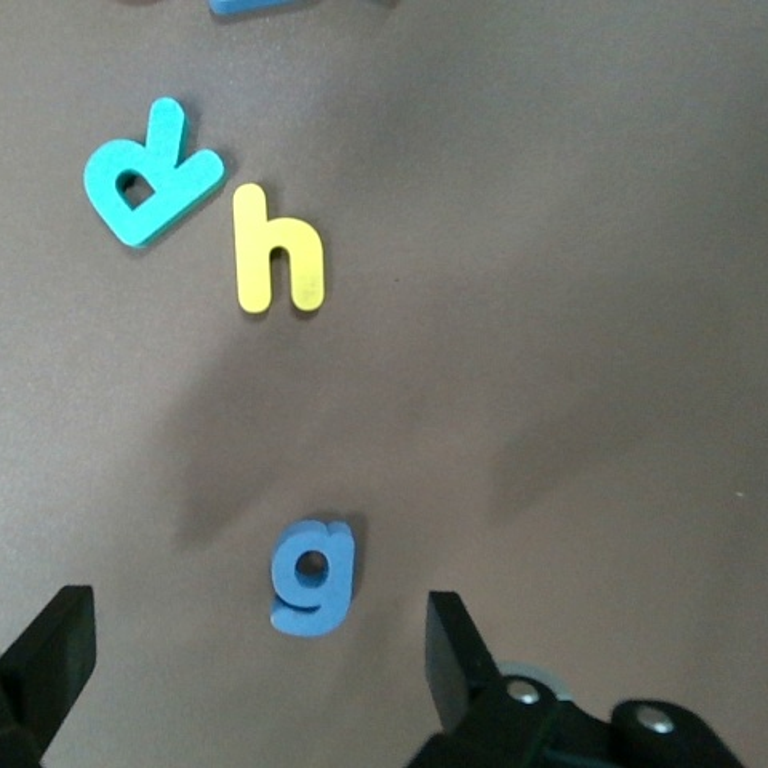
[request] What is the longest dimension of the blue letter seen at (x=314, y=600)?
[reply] 3.4 cm
